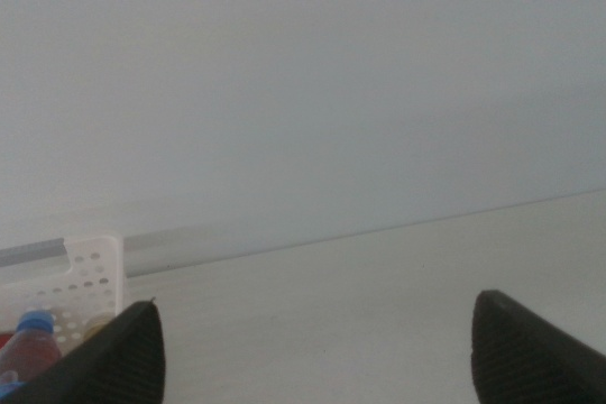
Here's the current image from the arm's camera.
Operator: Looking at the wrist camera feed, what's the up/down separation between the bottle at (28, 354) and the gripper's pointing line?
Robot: 8.8 inches down in the tool frame.
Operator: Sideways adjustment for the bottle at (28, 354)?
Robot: Best guess: 9.8 inches left.
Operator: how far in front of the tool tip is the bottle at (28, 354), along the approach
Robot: Looks like 10.9 inches.
